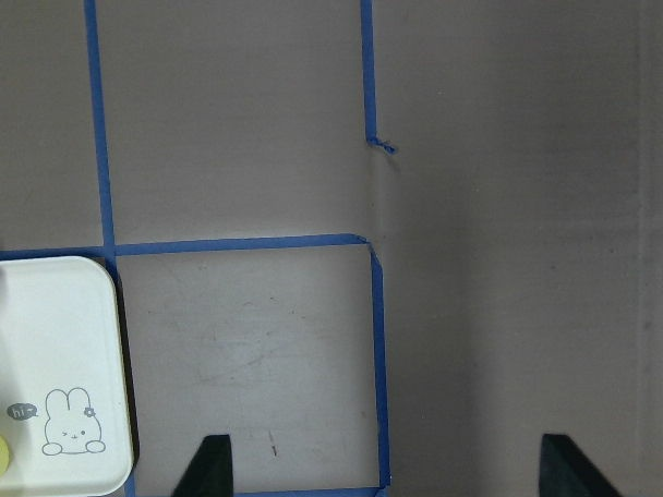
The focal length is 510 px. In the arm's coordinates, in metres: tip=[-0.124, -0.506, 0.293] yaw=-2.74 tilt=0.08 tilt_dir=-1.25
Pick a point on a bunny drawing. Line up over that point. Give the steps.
Bunny drawing: pixel (73, 429)
Going straight down, the gripper lands at: (366, 314)
Gap right in the picture ≈ -0.275 m
Gap up in the picture ≈ -0.100 m
Picture right, in the arm's axes = (cos(yaw), sin(yaw)) = (cos(-2.74), sin(-2.74)) = (-0.920, -0.391)
Picture up, in the arm's axes = (-sin(yaw), cos(yaw)) = (0.391, -0.920)
Move = gap right × picture right + gap up × picture up = -0.275 × (-0.920, -0.391) + (-0.100) × (0.391, -0.920) = (0.214, 0.200) m
New position = tip + move = (-0.124, -0.506) + (0.214, 0.200) = (0.090, -0.306) m
Length of the move = √(0.214² + 0.200²) = 0.293 m
Lined up already (within 0.02 m)? 0.293 ≥ 0.02, so no
